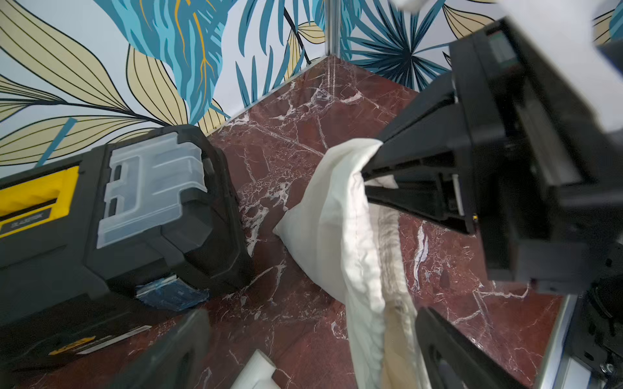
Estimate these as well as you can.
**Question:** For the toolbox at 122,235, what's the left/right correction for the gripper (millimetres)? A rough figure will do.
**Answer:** Left 184 mm

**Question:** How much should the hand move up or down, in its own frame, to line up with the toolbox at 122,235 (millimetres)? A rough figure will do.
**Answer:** Down 42 mm

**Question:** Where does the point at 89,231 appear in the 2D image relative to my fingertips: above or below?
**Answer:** Above

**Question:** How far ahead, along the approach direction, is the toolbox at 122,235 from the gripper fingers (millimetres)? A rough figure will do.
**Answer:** 110 mm

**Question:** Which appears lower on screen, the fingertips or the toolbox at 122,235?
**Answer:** The fingertips

